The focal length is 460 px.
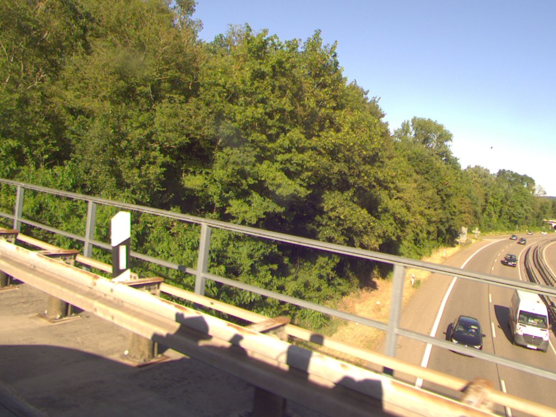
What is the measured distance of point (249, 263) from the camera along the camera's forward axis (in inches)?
772

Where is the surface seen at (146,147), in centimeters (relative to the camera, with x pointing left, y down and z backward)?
(494, -225, -1835)

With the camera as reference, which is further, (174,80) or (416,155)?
(416,155)

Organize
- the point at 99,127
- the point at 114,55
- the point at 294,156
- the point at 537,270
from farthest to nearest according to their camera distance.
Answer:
the point at 537,270 > the point at 294,156 > the point at 114,55 > the point at 99,127

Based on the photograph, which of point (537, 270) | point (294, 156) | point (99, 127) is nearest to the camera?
point (99, 127)

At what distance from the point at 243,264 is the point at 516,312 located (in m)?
19.8

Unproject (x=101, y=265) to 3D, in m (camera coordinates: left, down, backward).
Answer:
(5.21, 1.63, -14.69)

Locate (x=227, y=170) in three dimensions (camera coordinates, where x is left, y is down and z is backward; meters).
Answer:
(2.01, -1.50, -19.33)

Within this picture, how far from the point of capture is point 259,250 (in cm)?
2091

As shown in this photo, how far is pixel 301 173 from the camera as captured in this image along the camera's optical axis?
2066cm

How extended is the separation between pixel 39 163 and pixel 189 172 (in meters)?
5.97

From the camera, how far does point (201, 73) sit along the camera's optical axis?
18693 mm

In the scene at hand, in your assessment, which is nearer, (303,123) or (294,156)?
(294,156)

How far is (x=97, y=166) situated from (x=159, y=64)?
4731 millimetres

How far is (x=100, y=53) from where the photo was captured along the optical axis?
17.9m

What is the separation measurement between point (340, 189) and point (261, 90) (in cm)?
1367

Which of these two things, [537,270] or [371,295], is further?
[537,270]

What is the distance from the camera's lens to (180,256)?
14920 millimetres

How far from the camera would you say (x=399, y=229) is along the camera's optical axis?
111ft

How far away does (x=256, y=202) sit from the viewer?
1978 centimetres

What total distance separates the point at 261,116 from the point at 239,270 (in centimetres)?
632

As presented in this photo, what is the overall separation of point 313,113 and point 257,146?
6.56m

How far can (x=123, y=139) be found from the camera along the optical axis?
55.9ft
